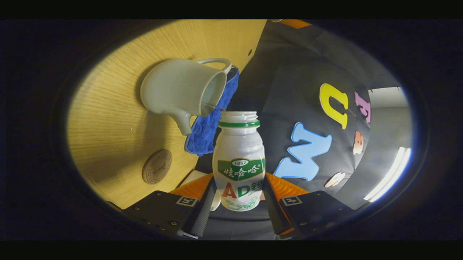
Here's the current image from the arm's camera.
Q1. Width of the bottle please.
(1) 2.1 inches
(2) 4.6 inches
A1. 1

